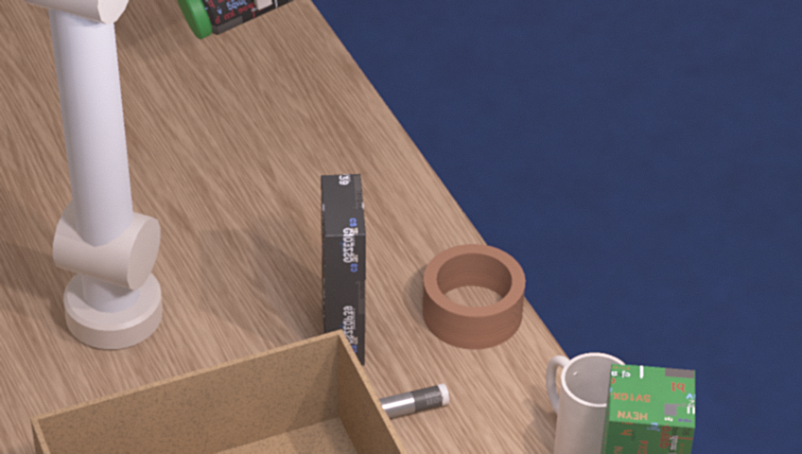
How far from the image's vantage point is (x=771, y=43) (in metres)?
3.781

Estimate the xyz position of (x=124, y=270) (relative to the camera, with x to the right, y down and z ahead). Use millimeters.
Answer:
(-266, 41, 2202)

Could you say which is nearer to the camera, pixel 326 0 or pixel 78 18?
pixel 78 18

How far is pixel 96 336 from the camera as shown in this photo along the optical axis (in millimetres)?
2265

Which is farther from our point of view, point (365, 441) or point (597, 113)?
point (597, 113)

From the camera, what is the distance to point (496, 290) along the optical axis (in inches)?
92.32

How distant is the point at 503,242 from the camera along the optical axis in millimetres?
3436

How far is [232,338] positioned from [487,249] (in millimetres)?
273

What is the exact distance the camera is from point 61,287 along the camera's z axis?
92.21 inches

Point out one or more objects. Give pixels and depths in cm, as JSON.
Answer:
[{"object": "battery", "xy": [415, 400], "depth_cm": 221.4}, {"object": "mug", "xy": [580, 401], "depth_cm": 209.1}]

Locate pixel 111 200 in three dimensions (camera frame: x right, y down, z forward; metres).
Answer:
(-0.274, -0.025, 2.164)

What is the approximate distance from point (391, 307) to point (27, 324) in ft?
1.202

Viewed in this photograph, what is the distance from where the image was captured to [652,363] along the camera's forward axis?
3.265 metres

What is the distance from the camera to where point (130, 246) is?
219.6 centimetres

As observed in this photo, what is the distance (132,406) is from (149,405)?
1.7cm

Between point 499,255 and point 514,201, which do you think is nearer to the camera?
point 499,255

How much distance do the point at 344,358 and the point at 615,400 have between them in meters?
0.284

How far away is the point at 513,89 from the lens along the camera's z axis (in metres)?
3.688
